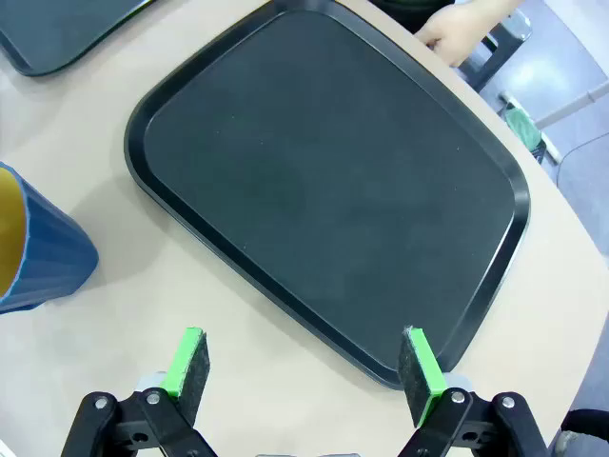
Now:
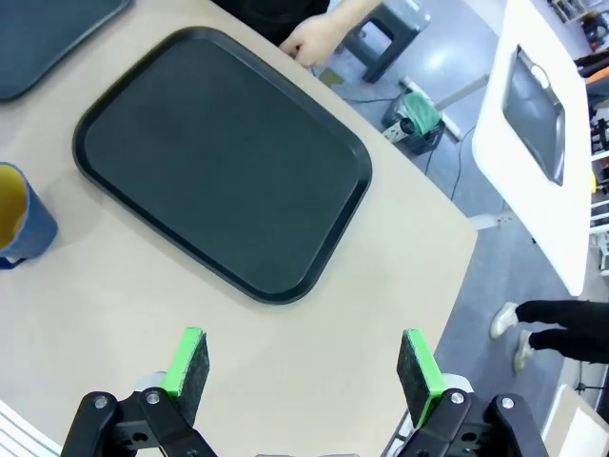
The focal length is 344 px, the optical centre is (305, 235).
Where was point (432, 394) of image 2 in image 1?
on the gripper
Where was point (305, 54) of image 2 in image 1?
[444, 50]
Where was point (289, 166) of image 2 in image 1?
[435, 193]
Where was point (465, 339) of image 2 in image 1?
hidden
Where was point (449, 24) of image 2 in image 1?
[544, 37]
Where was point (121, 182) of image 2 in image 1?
[194, 200]
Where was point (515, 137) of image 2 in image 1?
out of view
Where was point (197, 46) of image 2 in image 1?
[307, 18]
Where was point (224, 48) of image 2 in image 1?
[343, 25]
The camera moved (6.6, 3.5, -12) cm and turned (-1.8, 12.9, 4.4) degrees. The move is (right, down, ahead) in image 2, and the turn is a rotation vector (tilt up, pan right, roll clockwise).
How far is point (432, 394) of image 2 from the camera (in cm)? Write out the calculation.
In image 1: it moves with the camera, so can't triangulate
Estimated depth ≈ 9.1 cm
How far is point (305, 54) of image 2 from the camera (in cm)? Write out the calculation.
In image 1: (444, 50)
Lens distortion: too large to triangulate
Estimated depth ≈ 48.8 cm
